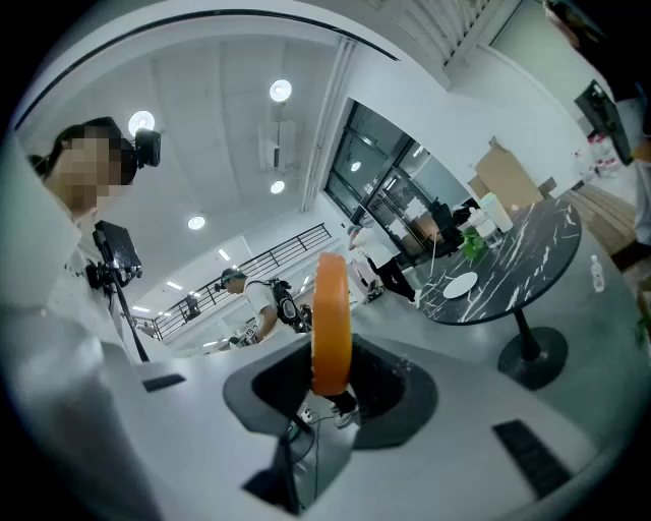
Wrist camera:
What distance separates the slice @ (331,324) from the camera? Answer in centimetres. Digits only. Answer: 8
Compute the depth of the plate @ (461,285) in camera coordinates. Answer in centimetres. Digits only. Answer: 50
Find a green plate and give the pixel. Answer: not in the image
